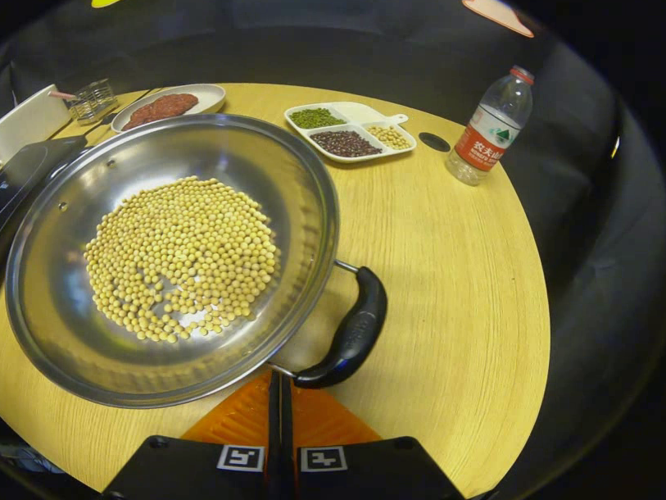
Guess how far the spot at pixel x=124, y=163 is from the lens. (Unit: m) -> Close to 0.195 m.
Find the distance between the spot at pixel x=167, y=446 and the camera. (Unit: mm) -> 49 mm or so.
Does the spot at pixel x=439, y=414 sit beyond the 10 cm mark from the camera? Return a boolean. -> true
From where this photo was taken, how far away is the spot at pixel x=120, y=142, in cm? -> I'd estimate 18.4 cm.
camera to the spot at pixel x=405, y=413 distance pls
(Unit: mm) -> Roughly 155 mm from the viewpoint.
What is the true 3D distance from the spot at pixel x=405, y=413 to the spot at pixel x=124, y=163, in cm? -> It's about 36.6 cm.
